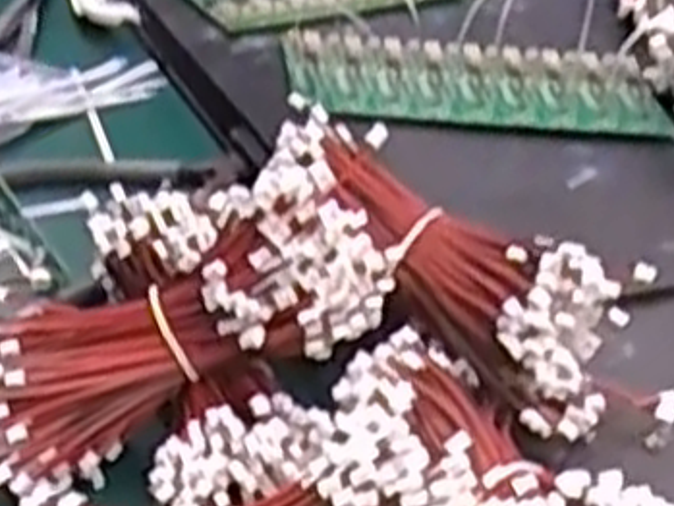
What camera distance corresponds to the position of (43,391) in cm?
47.8

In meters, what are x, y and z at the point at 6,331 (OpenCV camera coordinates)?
(-0.123, 0.029, 0.489)

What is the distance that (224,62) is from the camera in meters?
0.715

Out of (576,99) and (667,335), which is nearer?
(667,335)

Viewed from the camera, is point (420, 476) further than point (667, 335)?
No

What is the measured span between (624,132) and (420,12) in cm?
13.1

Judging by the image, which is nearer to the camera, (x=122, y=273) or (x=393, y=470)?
(x=393, y=470)

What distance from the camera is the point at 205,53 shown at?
2.368 ft

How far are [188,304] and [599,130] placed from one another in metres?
0.300

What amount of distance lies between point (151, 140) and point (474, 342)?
0.832ft

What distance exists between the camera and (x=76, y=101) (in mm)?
707

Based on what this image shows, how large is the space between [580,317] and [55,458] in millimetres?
203

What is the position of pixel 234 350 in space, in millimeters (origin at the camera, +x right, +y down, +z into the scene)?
(-37, 36, 486)

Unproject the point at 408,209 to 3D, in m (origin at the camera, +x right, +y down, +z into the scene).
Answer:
(0.028, -0.017, 0.545)

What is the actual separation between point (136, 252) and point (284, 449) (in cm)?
10.7

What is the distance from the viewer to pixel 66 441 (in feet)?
1.560

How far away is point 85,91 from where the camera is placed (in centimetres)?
72.0

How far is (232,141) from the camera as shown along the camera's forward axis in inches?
25.85

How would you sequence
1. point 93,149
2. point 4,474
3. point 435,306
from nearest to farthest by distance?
point 4,474, point 435,306, point 93,149

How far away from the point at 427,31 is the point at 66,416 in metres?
0.348

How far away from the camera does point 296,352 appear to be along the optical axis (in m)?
0.500

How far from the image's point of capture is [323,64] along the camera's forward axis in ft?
2.283

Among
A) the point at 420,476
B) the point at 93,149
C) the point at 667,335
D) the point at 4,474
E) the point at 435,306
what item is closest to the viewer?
the point at 420,476
